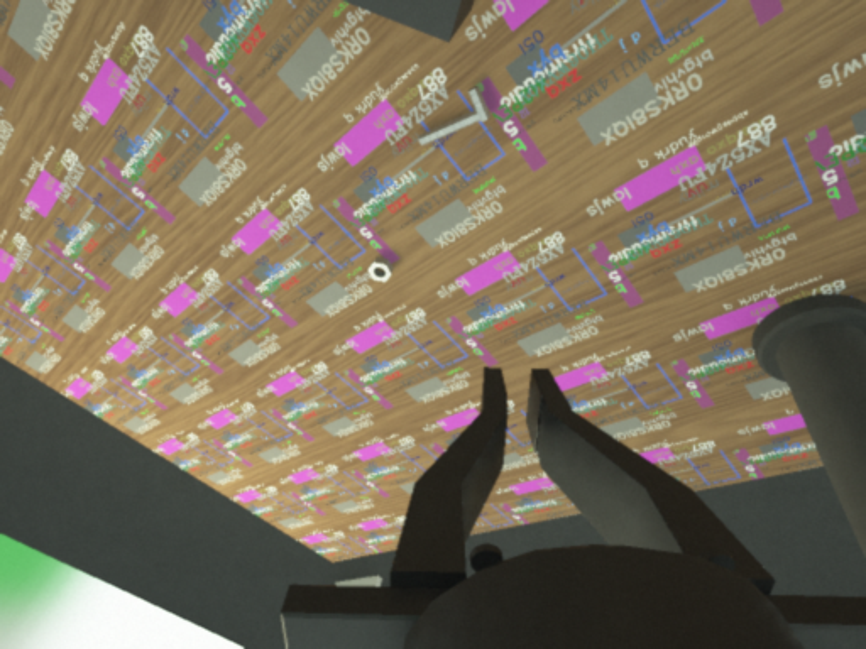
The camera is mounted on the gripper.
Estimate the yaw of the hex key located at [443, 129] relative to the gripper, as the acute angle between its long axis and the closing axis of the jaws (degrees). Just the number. 27
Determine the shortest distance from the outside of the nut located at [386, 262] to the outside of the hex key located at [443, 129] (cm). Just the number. 11.8
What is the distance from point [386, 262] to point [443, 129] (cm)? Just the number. 13.8
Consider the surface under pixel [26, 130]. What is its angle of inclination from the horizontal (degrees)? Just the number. 0
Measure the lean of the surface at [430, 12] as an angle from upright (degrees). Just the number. 90
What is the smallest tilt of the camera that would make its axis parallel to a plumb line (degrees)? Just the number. 43
